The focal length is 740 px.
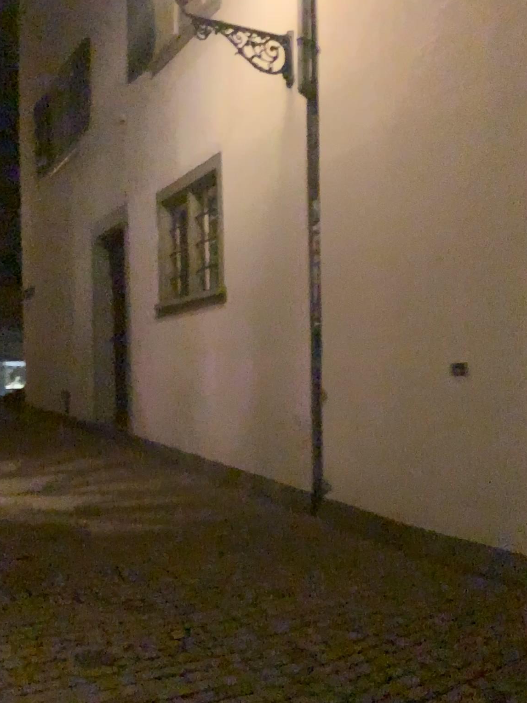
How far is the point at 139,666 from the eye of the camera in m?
3.15

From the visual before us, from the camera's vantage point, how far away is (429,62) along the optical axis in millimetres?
4758

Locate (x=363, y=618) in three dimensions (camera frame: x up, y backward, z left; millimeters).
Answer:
(-1346, -3696, -505)

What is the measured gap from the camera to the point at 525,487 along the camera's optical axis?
13.4 ft

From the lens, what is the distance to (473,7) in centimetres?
444

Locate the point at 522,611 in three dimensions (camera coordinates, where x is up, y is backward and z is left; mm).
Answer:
(-1296, -3660, -1291)

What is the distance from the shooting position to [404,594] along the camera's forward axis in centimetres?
398

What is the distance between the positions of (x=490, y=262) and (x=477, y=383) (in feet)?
2.33

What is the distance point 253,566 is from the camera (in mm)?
4526

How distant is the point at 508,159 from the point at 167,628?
3.12 m

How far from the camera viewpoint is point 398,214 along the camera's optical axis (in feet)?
16.4

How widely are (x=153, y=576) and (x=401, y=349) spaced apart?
2161 millimetres

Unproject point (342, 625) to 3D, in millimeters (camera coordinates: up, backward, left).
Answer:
(-1354, -3621, -393)

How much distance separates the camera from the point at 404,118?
4.95 meters

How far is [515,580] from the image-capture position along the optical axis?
13.2ft
